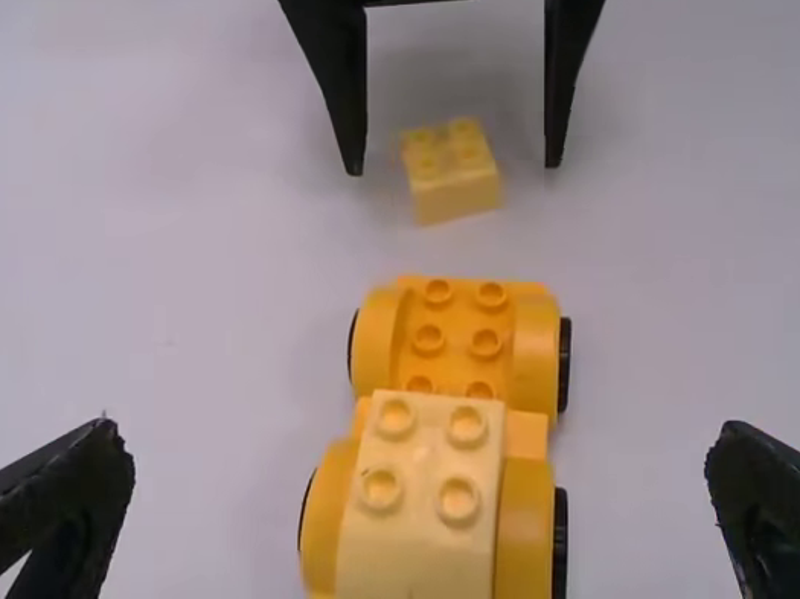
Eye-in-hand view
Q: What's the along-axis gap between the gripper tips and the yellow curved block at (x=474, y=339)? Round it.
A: 3 inches.
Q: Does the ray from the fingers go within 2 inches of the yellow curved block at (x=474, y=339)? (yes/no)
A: Yes.
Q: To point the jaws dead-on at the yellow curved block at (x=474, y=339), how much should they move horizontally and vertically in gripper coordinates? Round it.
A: Right 1 inch, then down 1 inch.
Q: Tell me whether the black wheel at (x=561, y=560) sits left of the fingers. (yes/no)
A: No.
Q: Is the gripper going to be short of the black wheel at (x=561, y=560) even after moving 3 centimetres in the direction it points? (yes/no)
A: No.
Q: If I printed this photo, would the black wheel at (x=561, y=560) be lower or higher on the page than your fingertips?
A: In the photo, the black wheel at (x=561, y=560) appears lower than the fingertips.
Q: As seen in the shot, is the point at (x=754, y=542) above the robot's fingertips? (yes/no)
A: No.
